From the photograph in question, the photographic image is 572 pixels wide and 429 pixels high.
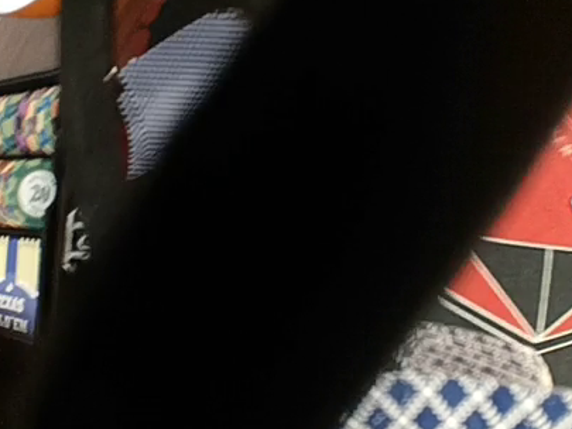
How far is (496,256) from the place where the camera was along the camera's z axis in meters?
0.193

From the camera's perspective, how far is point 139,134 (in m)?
0.256

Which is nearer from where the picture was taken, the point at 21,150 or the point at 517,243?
the point at 517,243

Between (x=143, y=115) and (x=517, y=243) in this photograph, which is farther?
(x=143, y=115)

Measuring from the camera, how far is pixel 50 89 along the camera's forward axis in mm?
244

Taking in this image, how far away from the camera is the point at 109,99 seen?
0.086m

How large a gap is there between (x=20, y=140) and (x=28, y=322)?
104 millimetres

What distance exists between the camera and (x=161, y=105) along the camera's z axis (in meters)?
0.253

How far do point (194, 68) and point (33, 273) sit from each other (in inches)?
5.82

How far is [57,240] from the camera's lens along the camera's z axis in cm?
23.4

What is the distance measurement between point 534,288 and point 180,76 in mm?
209

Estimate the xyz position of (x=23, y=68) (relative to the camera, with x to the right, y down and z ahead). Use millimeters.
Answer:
(-203, -106, 315)

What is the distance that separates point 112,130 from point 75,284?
18.2 centimetres

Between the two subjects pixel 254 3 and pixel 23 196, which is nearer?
pixel 254 3

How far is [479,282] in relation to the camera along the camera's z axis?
0.194 metres

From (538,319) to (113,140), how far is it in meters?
0.182

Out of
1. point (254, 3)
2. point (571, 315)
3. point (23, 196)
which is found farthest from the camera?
point (23, 196)

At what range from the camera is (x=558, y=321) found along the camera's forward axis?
0.589 feet

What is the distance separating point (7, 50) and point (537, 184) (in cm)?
38.6

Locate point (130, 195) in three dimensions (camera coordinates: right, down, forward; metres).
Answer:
(-0.030, -0.003, 0.088)

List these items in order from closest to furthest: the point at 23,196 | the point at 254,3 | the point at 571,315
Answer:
the point at 254,3
the point at 571,315
the point at 23,196

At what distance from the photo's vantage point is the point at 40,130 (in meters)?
0.240

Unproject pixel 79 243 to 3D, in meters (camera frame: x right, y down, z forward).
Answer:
(-0.109, 0.016, 0.235)
